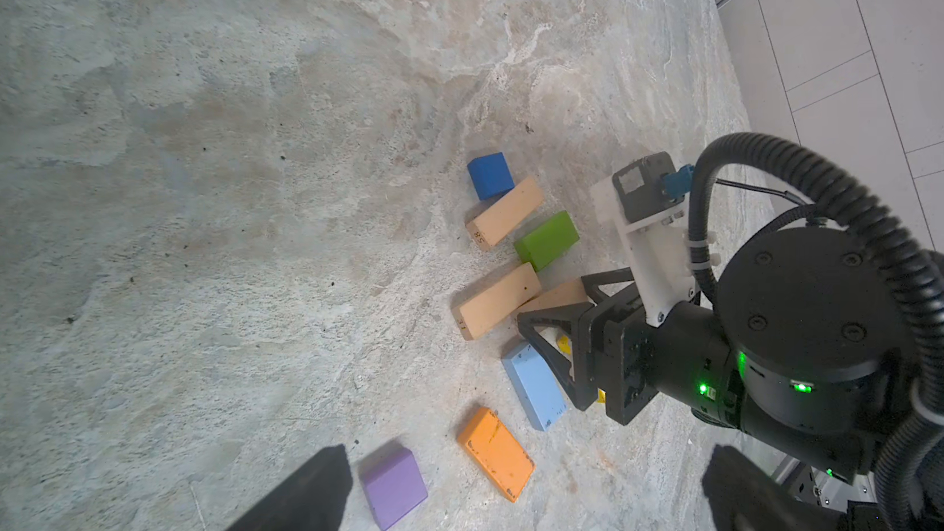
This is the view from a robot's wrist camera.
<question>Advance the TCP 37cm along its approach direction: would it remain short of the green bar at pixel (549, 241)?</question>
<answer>no</answer>
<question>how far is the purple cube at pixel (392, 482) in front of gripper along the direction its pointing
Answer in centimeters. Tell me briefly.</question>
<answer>8.4cm in the pointing direction.</answer>
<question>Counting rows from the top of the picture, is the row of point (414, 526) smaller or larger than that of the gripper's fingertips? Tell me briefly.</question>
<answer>The row number is larger for point (414, 526).</answer>
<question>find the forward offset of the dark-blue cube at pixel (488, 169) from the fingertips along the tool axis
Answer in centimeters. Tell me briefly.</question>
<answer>Something like 24.7cm.</answer>
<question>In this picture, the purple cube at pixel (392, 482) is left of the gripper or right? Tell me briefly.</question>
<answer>Left, judging by the image.</answer>
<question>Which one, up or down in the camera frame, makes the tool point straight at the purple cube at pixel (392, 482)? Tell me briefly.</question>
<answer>Down, toward the purple cube at pixel (392, 482).</answer>
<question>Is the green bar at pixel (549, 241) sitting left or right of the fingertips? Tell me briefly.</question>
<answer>Right, I think.</answer>
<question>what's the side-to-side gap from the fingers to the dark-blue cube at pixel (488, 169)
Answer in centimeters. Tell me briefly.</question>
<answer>From here, 3.0cm to the left.</answer>
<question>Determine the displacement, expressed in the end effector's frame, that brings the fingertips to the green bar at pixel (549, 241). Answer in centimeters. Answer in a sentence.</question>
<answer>Move 2.2cm to the right, 6.1cm down and 24.4cm forward.</answer>
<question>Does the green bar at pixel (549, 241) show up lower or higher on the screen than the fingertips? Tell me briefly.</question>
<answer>The green bar at pixel (549, 241) is higher in the camera image.</answer>
